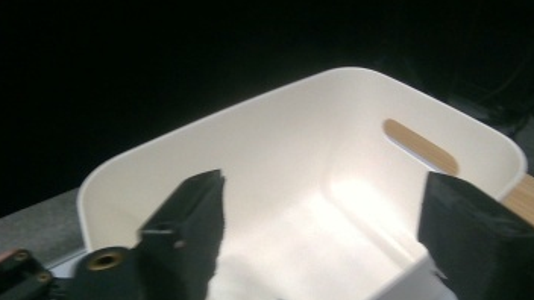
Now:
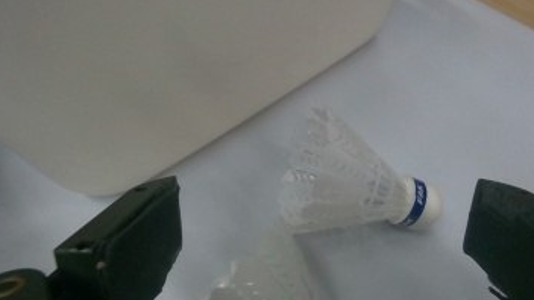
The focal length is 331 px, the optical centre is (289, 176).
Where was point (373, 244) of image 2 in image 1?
out of view
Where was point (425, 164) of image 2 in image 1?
out of view
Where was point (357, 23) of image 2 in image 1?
[434, 291]
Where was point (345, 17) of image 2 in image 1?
[424, 297]
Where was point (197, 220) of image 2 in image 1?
out of view
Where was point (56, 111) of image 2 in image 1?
out of view
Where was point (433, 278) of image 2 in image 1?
out of view
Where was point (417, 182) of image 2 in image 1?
out of view
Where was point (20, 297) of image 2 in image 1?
on the gripper
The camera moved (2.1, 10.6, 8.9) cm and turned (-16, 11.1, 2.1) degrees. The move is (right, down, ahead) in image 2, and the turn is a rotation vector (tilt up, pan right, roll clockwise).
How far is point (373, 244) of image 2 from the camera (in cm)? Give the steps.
In image 1: out of view, so can't triangulate
Estimated depth ≈ 17.2 cm
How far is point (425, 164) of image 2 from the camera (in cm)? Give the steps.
In image 1: out of view, so can't triangulate
Estimated depth ≈ 19.9 cm
